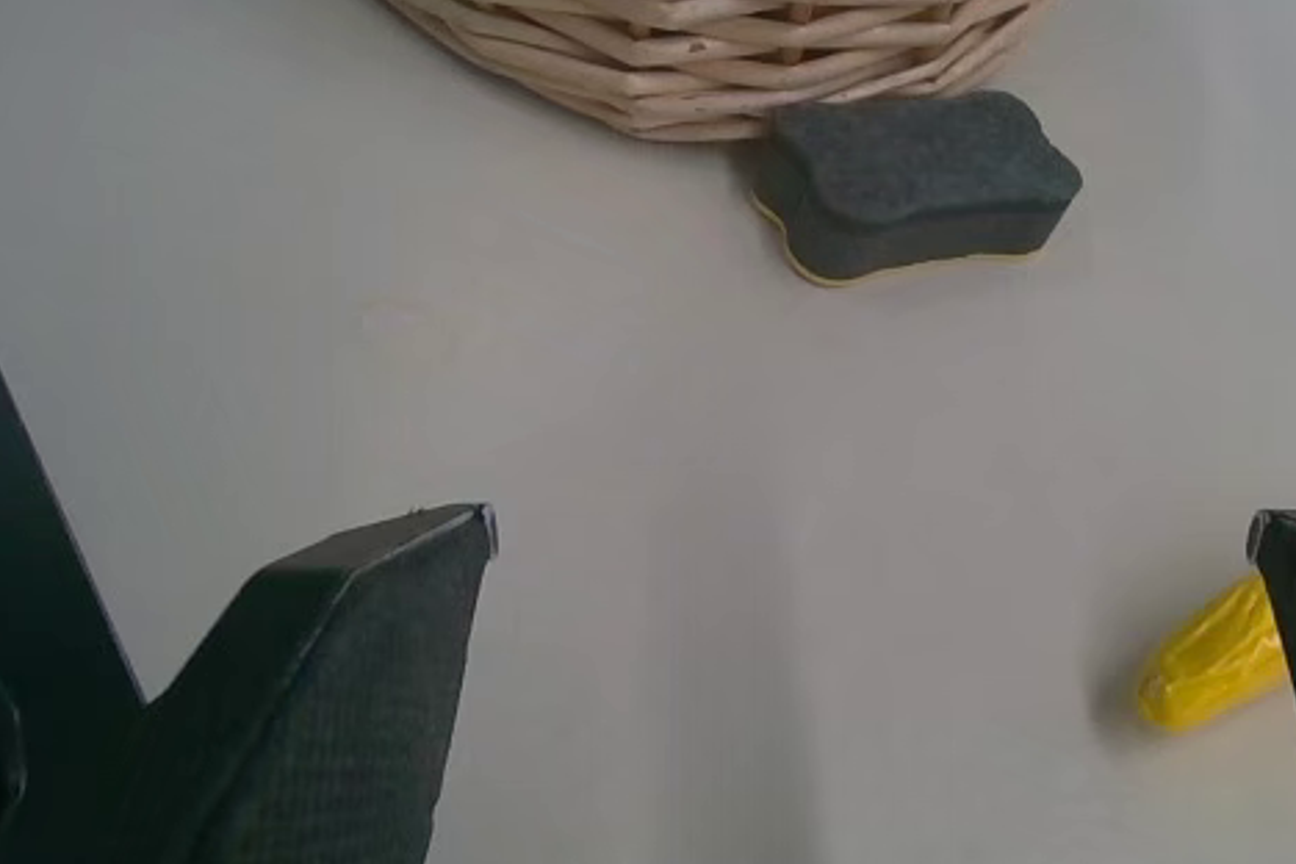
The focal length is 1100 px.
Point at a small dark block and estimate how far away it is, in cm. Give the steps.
Location: (876, 186)
Edge pixels: (757, 200), (1077, 175)
Size in pixels = √((1077 − 757)² + (200 − 175)²) = 321 px
True size ≈ 7.0 cm
Distance from the camera = focal length × true size / size in pixels = 1100 × 7.0 / 321 = 24.0 cm
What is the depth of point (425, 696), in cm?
8.4
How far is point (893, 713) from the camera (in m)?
0.184
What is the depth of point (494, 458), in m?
0.193
